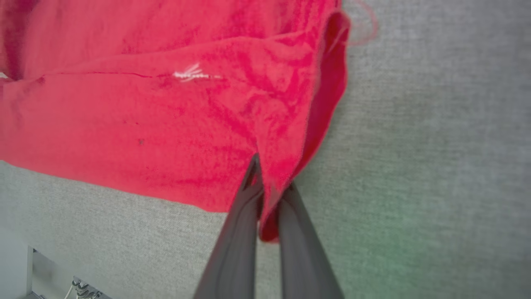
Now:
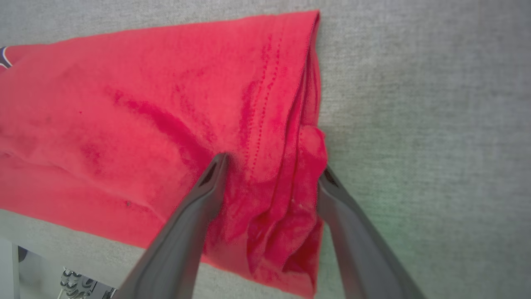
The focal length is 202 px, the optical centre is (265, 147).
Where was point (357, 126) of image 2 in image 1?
[412, 192]
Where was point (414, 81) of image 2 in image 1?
[481, 150]
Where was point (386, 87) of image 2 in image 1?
[449, 154]
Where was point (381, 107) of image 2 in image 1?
[442, 174]
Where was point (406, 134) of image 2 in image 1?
[467, 206]
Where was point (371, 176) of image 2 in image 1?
[423, 246]
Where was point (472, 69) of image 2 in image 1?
out of view
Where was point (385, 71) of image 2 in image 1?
[449, 136]
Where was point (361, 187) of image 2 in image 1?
[411, 257]
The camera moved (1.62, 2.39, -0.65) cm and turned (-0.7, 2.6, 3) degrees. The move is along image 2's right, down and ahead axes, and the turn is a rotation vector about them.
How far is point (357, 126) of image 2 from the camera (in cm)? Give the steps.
Match in image 1: (412, 192)
Lens distortion: small
Without the rotation = (412, 192) rotated by (0.7, -2.6, -3) degrees = (400, 181)
Disparity in y = 181 - 126 = 55 px
Pixels from centre = 181 - 147 = 34 px
Depth = (focal length * move down - pixels from centre * move ahead) / disparity = (202 * 2.39 - 34 * (-0.65)) / 55 = (482.78 - (-22.1)) / 55 = 504.88 / 55 = 9.2 cm
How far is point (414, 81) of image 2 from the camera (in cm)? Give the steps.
Match in image 1: (481, 150)
Lens distortion: too large to triangulate
Estimated depth ≈ 8.4 cm
